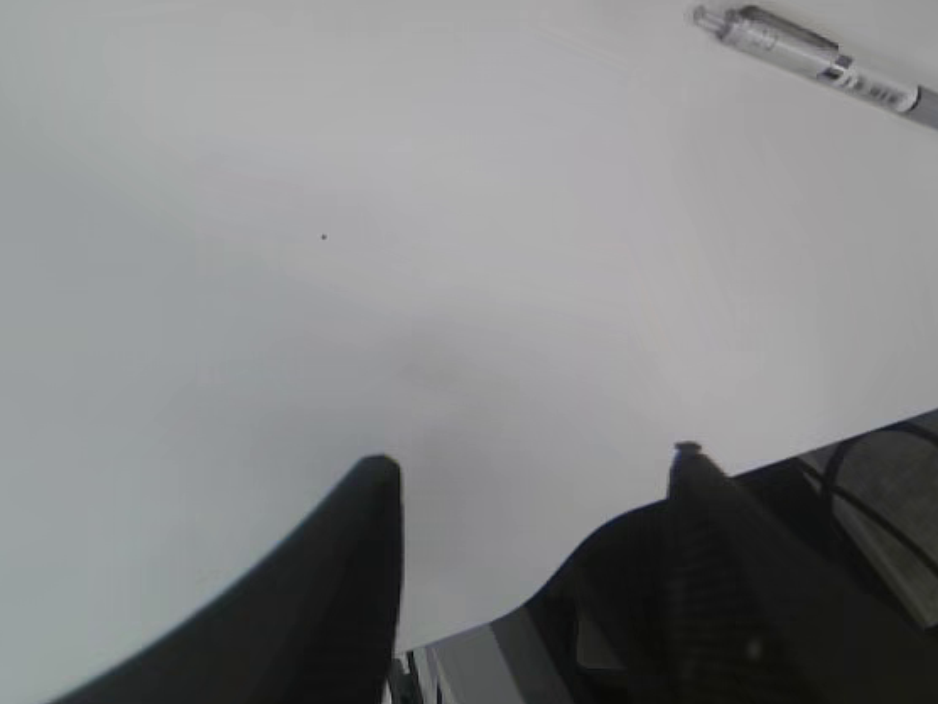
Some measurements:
Could you work out how far sideways the hand has to go to line up with the grey pen at x=758, y=32?
Probably 0.082 m right.
Compute the distance along the gripper's forward axis from the finger tips to the grey pen at x=758, y=32.
Still 0.214 m.
In the gripper's frame of reference, is the grey pen at x=758, y=32 up or down from the jaws' axis, and how much?
Jog 0.053 m up.
